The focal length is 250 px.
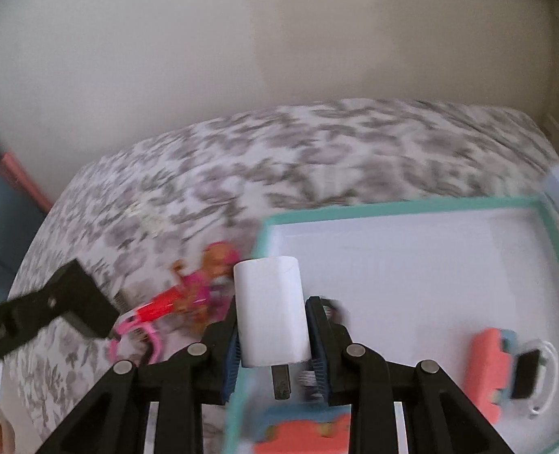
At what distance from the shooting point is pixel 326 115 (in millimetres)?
355

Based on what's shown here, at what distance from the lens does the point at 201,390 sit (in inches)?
2.45

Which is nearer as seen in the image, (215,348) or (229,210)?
(215,348)

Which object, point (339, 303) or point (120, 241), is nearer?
point (339, 303)

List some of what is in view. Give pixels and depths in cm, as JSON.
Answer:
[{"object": "green-rimmed box", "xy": [390, 207], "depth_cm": 19.6}, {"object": "white charger", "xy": [270, 312], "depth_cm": 8.8}, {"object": "little doll", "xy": [203, 288], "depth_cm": 19.9}]

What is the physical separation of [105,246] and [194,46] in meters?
0.40

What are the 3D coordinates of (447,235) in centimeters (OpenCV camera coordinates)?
(15.0, 0.6, 18.8)

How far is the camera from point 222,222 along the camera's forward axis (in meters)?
0.28

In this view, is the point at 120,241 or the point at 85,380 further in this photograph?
the point at 120,241

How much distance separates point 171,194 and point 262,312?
30.8cm

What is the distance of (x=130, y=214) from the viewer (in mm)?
352

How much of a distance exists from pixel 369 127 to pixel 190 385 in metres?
0.34

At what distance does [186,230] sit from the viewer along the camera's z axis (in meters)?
0.29

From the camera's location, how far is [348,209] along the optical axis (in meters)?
0.20

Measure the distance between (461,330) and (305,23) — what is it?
18.18 inches

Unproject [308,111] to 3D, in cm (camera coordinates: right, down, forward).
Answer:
(4.7, -18.8, 37.5)

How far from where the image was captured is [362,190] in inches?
9.72

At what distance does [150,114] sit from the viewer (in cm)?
51.2
